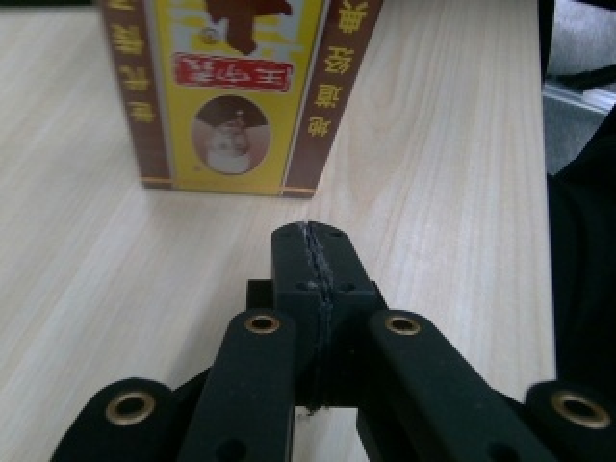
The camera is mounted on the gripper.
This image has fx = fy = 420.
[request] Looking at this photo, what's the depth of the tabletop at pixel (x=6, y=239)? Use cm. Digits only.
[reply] 12.0
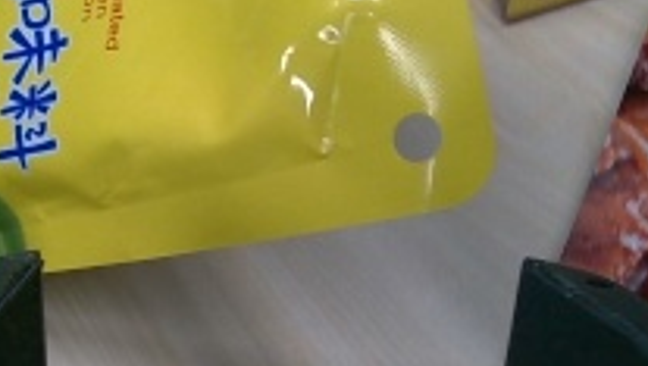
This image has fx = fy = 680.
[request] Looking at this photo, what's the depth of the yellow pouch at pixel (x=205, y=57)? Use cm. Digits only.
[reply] 12.9
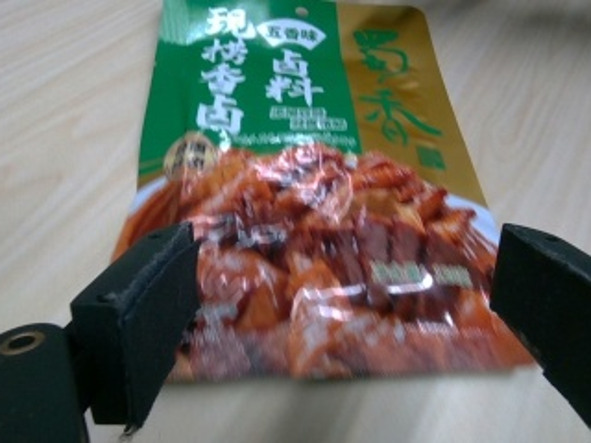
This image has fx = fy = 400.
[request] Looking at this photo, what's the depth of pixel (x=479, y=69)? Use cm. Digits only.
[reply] 24.7
